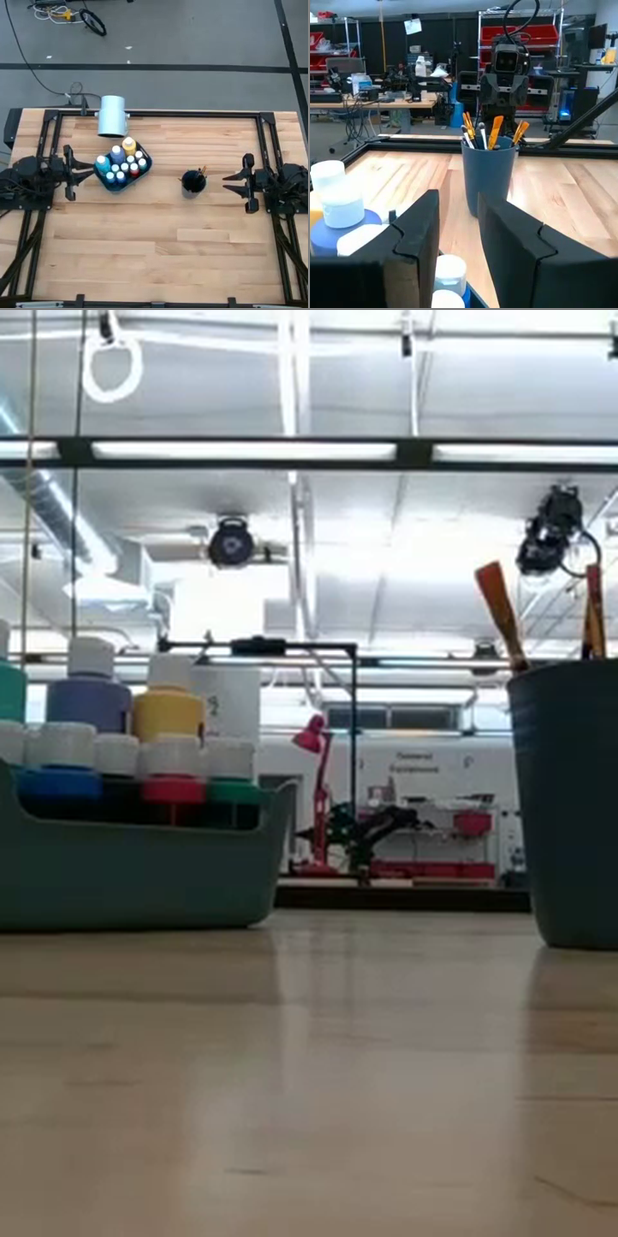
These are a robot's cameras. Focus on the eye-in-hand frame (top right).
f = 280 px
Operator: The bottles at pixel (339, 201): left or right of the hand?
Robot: left
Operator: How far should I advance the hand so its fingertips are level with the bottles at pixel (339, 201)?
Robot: 10.3 cm
